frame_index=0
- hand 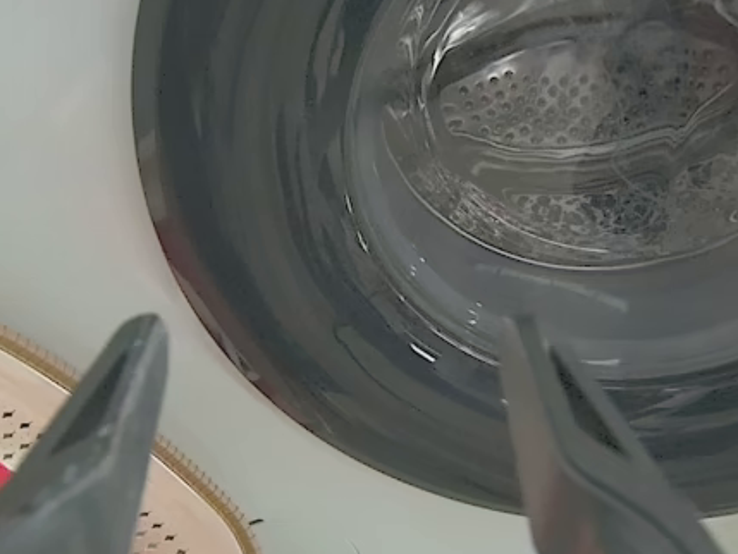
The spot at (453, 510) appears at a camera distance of 58 cm.
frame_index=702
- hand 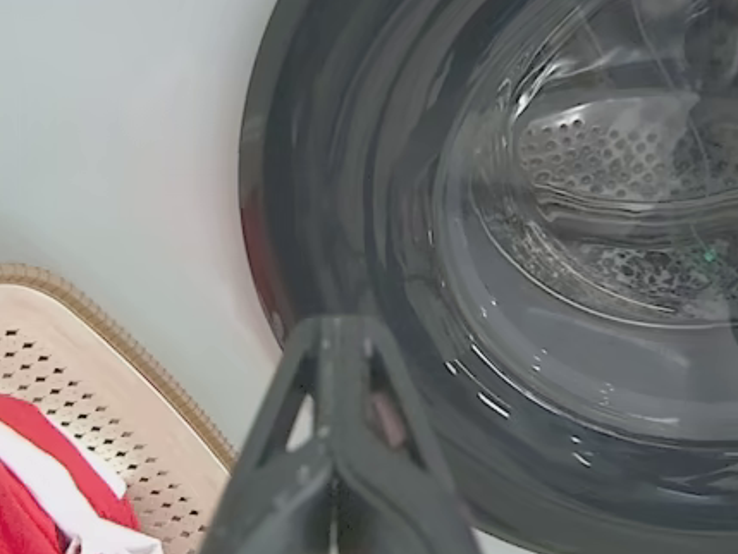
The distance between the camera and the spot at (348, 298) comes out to 46 cm.
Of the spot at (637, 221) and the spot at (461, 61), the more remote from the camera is the spot at (637, 221).
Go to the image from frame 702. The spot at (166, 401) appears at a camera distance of 49 cm.
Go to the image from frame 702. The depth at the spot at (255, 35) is 42 cm.
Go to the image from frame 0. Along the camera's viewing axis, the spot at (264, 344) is 45 cm out.
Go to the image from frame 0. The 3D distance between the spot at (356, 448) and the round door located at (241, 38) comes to 25 cm.
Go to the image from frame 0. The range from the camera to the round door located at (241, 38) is 37 cm.
